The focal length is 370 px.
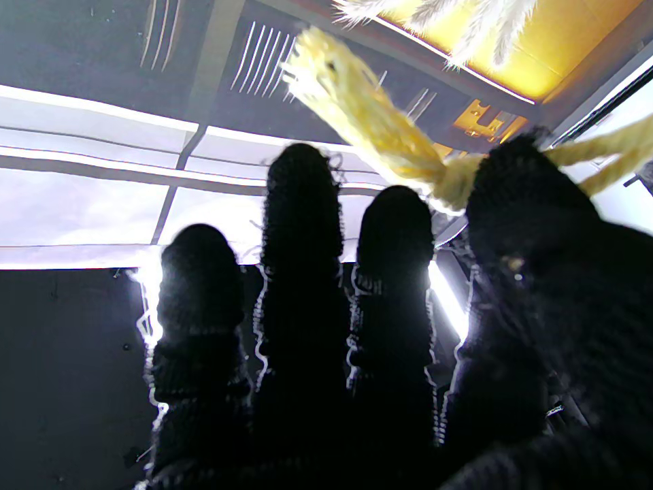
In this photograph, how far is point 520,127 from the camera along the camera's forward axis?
79.0 cm

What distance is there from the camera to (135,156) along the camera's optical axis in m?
0.491

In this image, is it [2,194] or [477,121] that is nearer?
[2,194]

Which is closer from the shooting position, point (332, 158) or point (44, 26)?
point (44, 26)

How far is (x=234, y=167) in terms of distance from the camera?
575mm

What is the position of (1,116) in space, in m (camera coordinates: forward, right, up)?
(0.390, -0.334, 0.132)

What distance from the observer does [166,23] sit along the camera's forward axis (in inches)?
15.14

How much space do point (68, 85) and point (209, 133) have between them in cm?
16.1

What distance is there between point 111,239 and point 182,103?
0.865 ft

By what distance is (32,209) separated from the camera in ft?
1.624

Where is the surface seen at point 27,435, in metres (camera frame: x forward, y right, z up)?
(1.410, -1.131, -0.720)

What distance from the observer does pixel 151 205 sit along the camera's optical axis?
56.6 cm

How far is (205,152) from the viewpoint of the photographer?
0.531m

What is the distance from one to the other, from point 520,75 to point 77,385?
189.1 centimetres

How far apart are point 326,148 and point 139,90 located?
0.964ft

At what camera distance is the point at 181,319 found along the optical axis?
95 millimetres

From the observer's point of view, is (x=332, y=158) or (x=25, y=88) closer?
(x=25, y=88)

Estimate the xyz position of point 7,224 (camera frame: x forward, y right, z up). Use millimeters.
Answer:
(496, -418, 26)

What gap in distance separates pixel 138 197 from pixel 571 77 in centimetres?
80.3

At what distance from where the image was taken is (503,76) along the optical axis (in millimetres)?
640
